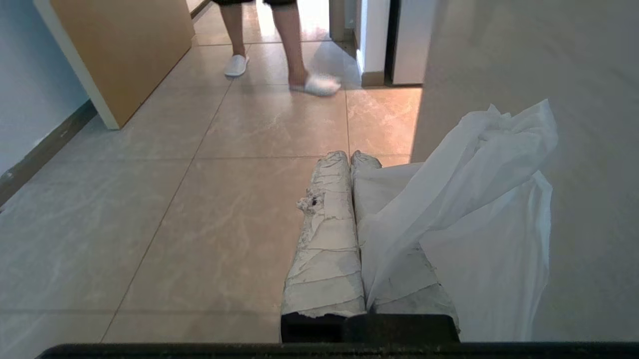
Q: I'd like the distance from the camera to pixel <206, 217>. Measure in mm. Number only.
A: 1029
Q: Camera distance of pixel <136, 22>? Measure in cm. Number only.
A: 154.6
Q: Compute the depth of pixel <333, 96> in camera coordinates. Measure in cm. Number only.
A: 157.7
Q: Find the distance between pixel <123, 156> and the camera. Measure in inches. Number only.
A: 50.8
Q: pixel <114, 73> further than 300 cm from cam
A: Nope.
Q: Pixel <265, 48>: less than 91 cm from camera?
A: Nope.
